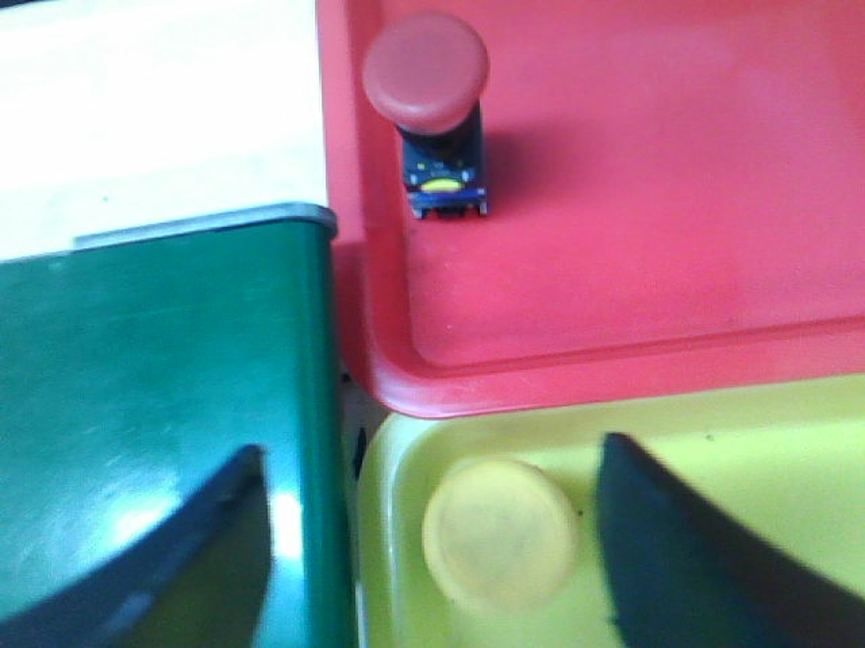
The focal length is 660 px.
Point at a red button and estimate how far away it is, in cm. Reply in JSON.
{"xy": [429, 74], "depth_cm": 20.3}
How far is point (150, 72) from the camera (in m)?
0.318
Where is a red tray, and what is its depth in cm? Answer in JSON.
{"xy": [649, 270], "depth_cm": 25.6}
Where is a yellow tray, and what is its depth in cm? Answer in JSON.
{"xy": [757, 461], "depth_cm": 23.3}
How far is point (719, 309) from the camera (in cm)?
24.8
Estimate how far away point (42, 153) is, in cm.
31.3
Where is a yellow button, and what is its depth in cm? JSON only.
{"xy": [499, 533], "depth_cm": 16.4}
